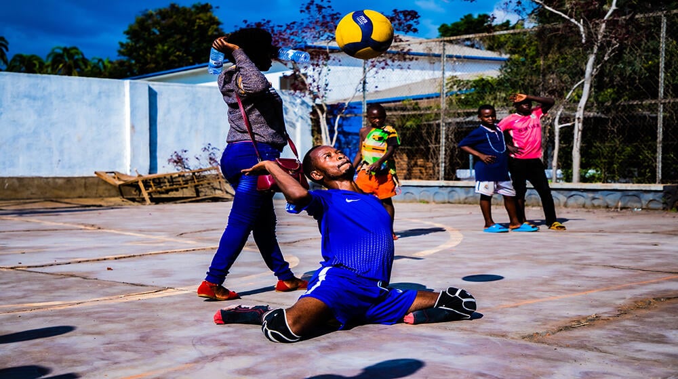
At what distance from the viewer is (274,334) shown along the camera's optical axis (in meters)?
3.62

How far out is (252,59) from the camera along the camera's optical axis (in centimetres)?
504

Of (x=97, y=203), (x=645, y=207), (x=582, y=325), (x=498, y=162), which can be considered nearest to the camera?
(x=582, y=325)

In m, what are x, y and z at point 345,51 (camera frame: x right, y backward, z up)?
(0.06, -6.68, 1.27)

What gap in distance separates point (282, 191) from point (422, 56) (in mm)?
15192

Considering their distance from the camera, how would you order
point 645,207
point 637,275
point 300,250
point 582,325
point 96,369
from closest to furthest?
point 96,369 < point 582,325 < point 637,275 < point 300,250 < point 645,207

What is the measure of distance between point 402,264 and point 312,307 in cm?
275

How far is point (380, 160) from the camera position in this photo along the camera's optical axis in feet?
28.2

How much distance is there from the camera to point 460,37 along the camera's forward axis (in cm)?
1431

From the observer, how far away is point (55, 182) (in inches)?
683

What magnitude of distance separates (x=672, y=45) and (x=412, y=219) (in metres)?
5.36

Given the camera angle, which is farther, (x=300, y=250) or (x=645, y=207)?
(x=645, y=207)

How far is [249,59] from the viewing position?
490cm

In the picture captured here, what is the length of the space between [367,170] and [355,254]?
4.70m

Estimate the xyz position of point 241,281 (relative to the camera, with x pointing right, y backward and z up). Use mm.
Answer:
(-765, -5680, -718)

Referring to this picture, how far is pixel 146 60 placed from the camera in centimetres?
5212

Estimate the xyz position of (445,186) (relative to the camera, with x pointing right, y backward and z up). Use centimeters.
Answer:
(227, -1547, 6)

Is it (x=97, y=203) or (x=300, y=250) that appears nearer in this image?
(x=300, y=250)

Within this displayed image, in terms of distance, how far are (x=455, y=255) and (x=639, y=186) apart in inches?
277

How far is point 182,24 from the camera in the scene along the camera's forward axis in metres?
52.2

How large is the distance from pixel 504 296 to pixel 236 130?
2.14 m

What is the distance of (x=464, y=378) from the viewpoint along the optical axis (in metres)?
2.98

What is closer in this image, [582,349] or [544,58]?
[582,349]
